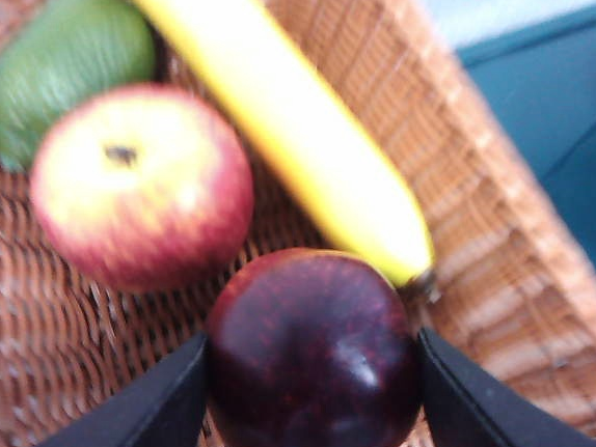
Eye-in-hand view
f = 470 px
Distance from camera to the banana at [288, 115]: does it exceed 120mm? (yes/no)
Yes
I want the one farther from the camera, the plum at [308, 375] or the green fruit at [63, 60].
The green fruit
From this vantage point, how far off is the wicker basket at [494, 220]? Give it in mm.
156mm
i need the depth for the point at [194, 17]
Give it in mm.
177mm
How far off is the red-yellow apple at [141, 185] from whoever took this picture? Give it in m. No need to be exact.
0.14m
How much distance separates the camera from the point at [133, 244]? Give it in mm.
140mm
